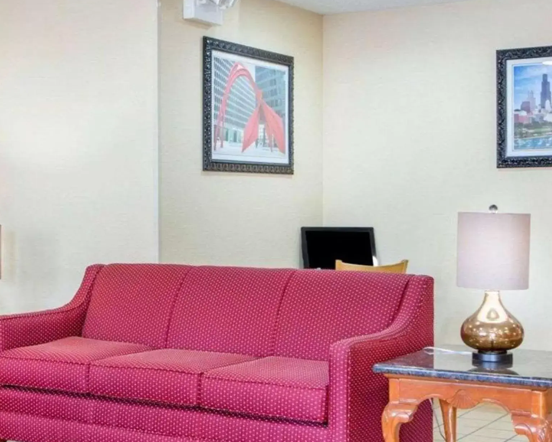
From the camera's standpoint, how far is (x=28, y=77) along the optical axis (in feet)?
20.1

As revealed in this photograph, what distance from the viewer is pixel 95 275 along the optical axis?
559cm

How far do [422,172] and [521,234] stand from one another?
9.73 ft

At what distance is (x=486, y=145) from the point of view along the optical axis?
688cm

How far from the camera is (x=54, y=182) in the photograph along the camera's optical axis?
605 centimetres

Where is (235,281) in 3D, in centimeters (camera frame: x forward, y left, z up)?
(518, 20, -30)

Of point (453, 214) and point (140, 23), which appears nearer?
point (140, 23)

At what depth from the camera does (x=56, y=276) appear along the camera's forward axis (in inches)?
239

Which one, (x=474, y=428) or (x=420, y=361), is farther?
(x=474, y=428)

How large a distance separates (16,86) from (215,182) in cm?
132

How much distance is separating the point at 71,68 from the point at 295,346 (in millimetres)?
2240

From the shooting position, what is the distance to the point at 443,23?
701 centimetres

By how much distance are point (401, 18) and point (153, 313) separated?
2.99 meters

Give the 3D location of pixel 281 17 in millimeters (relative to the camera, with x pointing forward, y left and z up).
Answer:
(6861, -31, 1311)

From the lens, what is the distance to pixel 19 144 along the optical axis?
20.2 feet

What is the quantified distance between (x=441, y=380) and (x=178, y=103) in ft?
8.39

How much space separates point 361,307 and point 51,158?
2.27 metres

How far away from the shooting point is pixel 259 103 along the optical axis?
6586mm

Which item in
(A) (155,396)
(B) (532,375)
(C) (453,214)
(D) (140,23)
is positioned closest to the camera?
(B) (532,375)

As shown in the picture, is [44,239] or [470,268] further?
[44,239]

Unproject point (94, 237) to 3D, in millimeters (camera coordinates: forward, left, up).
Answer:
(5933, 1037, -95)

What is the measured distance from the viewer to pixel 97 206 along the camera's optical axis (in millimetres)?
5913

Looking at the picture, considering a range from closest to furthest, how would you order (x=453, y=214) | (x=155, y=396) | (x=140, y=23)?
(x=155, y=396) < (x=140, y=23) < (x=453, y=214)
